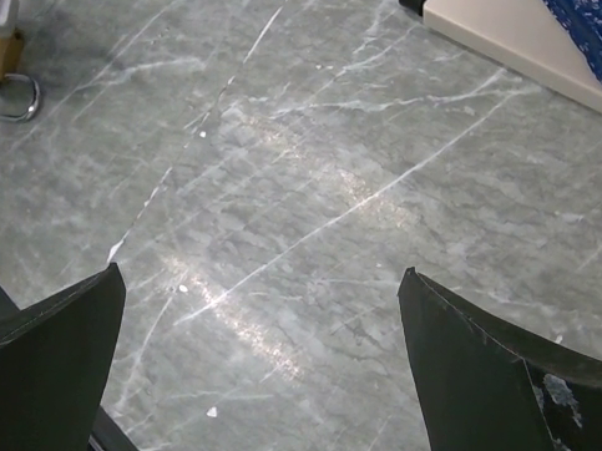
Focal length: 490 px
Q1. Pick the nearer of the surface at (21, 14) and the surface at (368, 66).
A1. surface at (368, 66)

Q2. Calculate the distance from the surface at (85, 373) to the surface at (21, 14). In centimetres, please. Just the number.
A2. 60.1

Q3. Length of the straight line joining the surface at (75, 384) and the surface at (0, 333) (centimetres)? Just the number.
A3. 2.7

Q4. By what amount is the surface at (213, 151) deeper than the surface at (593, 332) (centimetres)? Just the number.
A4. 11.7

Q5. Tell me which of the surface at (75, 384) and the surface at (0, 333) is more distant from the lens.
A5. surface at (75, 384)

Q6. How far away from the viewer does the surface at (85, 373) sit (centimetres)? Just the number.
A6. 11.8

